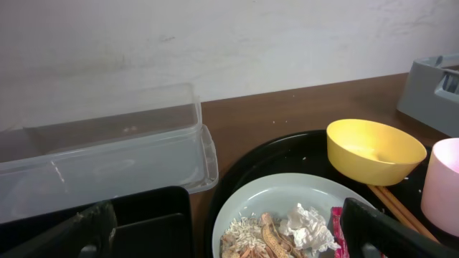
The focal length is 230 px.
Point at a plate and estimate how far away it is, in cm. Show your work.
Position in the image: (287, 193)
Opposite edges: (213, 225), (343, 186)
Apparent span = sqrt((343 - 213)**2 + (225 - 186)**2) = 136 px
Actual span ~ 17.4 cm
Depth = focal length * actual span / apparent span = 230 * 17.4 / 136 = 29.4 cm
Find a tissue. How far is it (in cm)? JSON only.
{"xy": [308, 222], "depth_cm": 27.0}
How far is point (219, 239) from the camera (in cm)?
25.2
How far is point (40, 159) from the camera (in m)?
0.271
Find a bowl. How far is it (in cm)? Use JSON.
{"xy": [373, 151], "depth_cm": 35.8}
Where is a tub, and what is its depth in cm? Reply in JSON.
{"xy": [108, 153], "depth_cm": 28.5}
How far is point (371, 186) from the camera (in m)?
0.302
